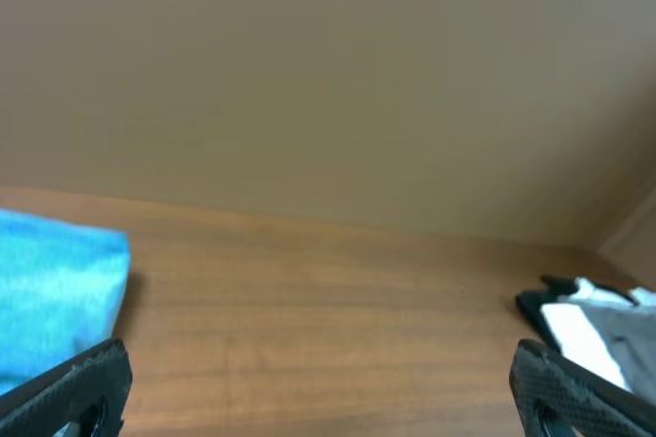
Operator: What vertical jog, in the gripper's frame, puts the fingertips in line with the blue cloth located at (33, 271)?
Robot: 12.9 cm down
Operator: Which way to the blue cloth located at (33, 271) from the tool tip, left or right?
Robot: left
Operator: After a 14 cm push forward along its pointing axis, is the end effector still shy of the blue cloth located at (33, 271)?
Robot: yes
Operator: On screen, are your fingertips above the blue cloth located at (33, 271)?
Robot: no
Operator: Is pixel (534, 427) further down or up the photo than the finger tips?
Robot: down
